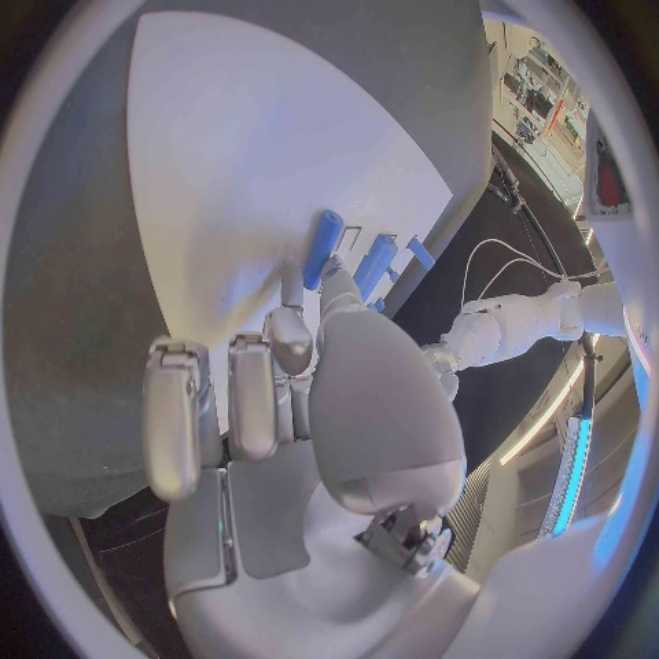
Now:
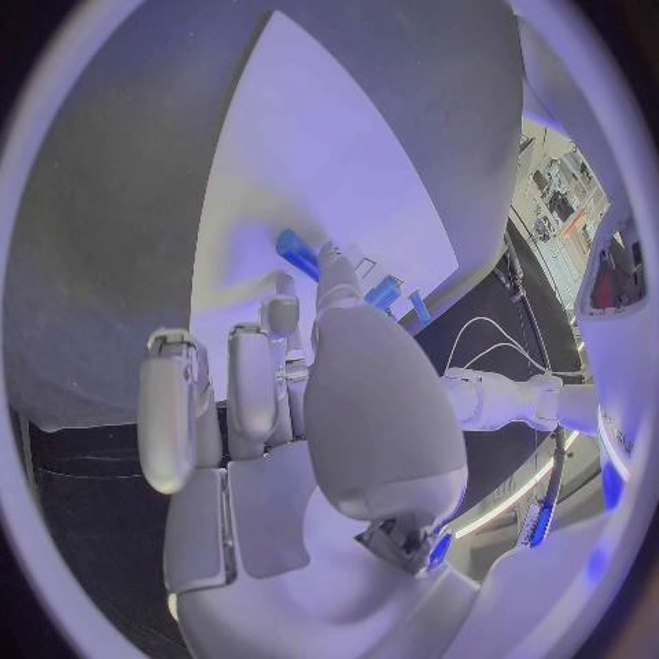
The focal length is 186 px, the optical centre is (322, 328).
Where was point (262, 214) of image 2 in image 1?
[214, 235]
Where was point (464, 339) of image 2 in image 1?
[474, 268]
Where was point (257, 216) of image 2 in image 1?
[208, 239]
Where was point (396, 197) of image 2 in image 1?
[364, 145]
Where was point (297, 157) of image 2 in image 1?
[227, 153]
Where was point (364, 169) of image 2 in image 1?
[315, 129]
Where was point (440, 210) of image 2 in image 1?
[419, 143]
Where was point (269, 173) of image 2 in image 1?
[203, 188]
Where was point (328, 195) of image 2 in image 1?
[282, 177]
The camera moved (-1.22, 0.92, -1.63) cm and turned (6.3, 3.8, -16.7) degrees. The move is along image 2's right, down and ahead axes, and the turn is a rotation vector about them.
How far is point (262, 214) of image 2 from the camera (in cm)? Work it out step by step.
Match in image 1: (214, 235)
Lens distortion: too large to triangulate
Estimated depth ≈ 9.3 cm
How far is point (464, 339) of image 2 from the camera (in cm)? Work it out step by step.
Match in image 1: (474, 268)
Lens distortion: too large to triangulate
Estimated depth ≈ 63.3 cm
